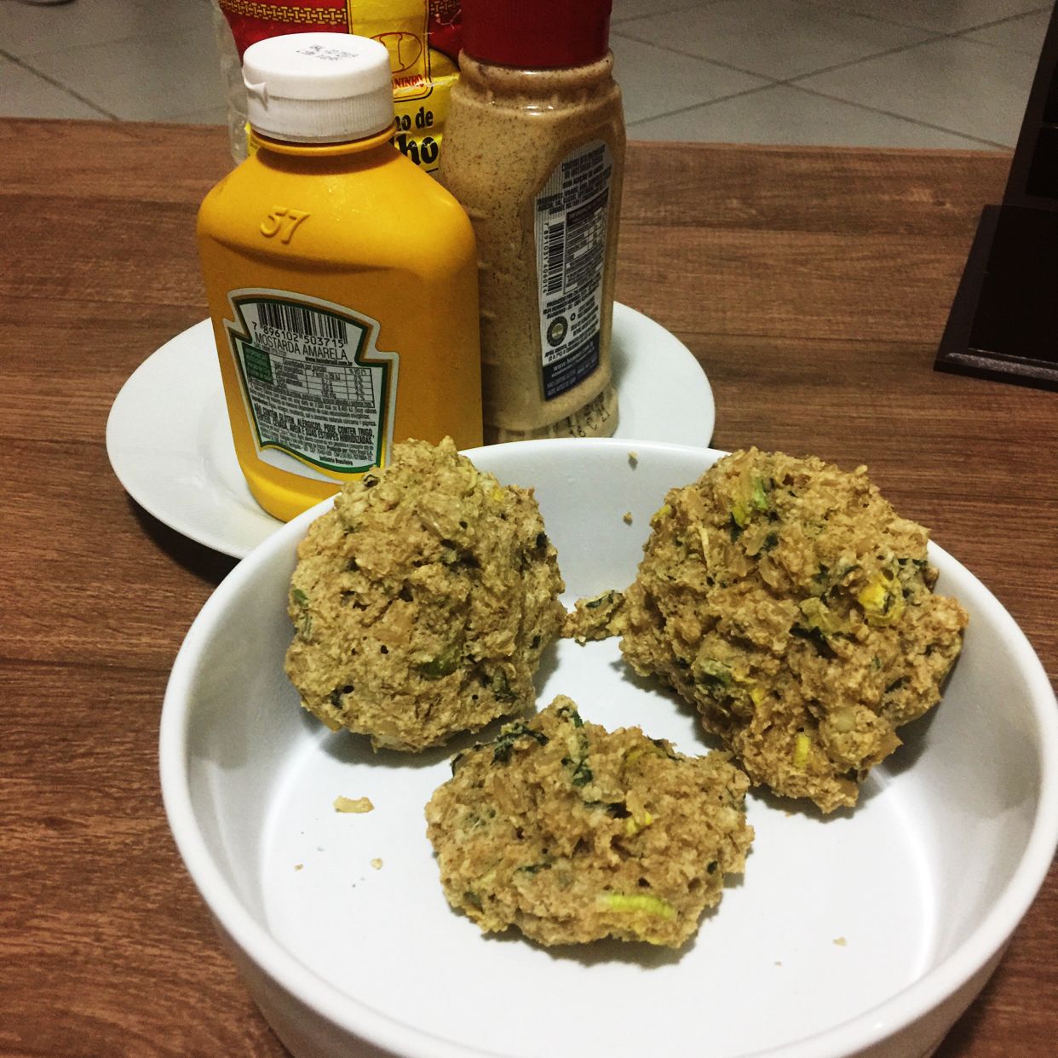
Operator: Report the longest visible dimension of the mustard bottle label at 572,265.
[a] 5.2 inches
[b] 3.7 inches
[c] 2.7 inches
[d] 1.9 inches
Robot: [c] 2.7 inches
Operator: Report the longest visible dimension of the white ceramic plate at 213,481.
[a] 1.6 inches
[b] 15.1 inches
[c] 7.1 inches
[d] 3.4 inches
Robot: [c] 7.1 inches
Operator: Work out whether the mustard bottle label at 572,265 or the baked rice fritter at 792,620 is the more distant one.
[a] the baked rice fritter
[b] the mustard bottle label
Robot: [b] the mustard bottle label
Operator: Width of the baked rice fritter at 792,620 please.
[a] 13.0 inches
[b] 6.3 inches
[c] 3.0 inches
[d] 1.5 inches
Robot: [c] 3.0 inches
Operator: Ignore everything else; how wide is the white bottle cap at 318,87?
[a] 2.4 inches
[b] 1.4 inches
[c] 0.8 inches
Robot: [b] 1.4 inches
